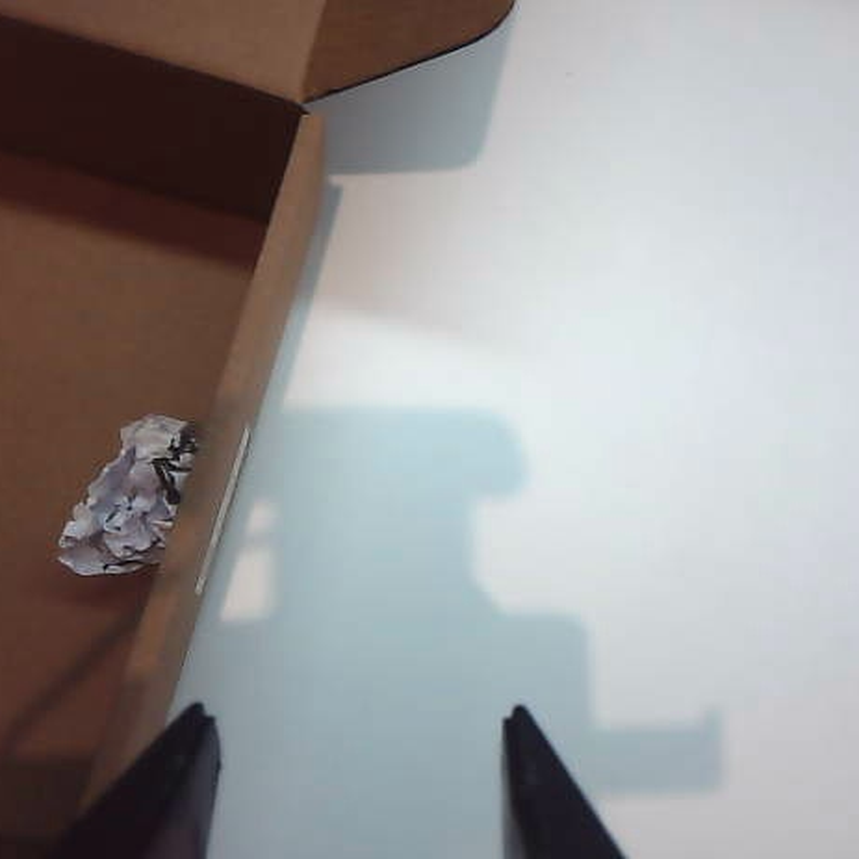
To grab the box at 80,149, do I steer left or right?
Left
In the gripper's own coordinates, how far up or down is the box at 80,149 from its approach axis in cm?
Up 1.7 cm
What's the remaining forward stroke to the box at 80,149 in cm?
Around 18.7 cm
